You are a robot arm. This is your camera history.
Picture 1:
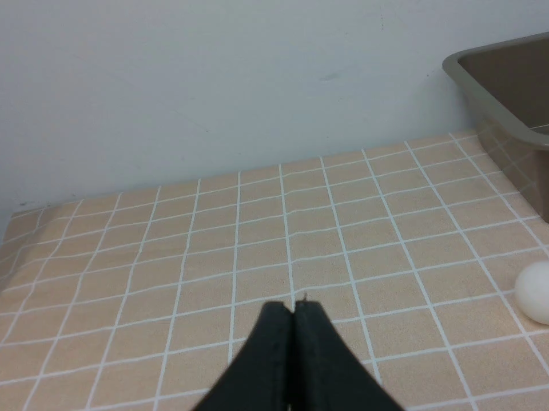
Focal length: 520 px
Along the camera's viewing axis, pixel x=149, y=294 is 447 millimetres out.
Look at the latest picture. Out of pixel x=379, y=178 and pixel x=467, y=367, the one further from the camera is pixel x=379, y=178.
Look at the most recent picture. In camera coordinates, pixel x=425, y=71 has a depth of 559 millimetres.
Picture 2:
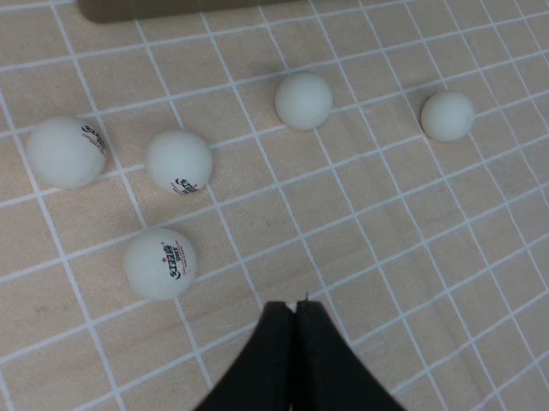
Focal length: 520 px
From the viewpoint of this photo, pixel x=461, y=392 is 371 millimetres away.
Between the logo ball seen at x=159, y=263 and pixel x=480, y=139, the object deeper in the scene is pixel x=480, y=139.
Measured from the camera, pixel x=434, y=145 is 432 millimetres away.
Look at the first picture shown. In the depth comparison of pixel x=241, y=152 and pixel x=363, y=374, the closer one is pixel x=363, y=374.
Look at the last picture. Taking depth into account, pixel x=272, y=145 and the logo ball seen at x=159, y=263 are 135 millimetres apart.
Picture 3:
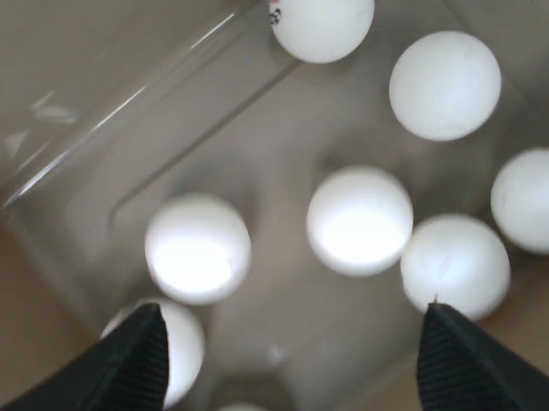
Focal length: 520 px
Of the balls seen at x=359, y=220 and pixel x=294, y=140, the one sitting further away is pixel x=294, y=140.
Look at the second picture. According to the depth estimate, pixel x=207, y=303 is 317 millimetres from the camera.
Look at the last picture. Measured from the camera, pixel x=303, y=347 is 225 millimetres away.
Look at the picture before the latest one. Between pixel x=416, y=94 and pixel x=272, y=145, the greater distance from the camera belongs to pixel x=416, y=94.
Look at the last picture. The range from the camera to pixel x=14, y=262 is 214 millimetres.
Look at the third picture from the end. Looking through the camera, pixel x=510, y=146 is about 424 millimetres away.
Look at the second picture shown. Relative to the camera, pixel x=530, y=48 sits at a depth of 522 millimetres.
